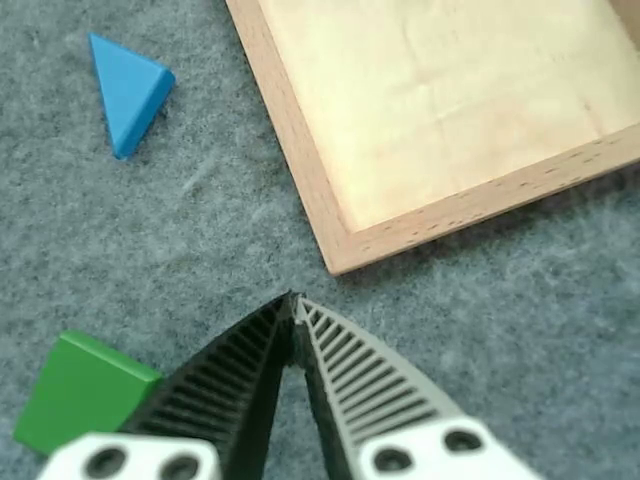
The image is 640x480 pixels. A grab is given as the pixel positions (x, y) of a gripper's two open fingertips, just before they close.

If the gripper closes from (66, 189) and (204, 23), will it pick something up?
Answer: Yes

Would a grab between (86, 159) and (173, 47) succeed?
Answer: Yes

